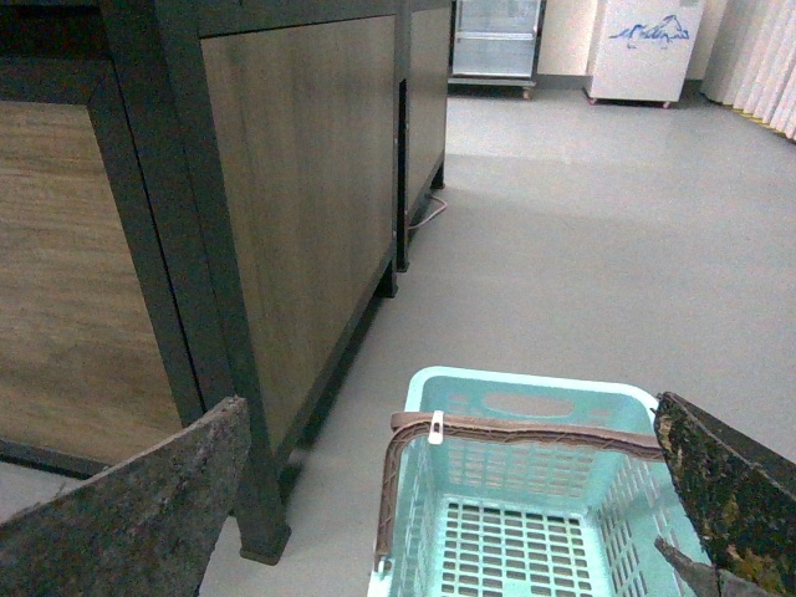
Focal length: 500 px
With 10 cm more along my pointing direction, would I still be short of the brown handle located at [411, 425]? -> yes
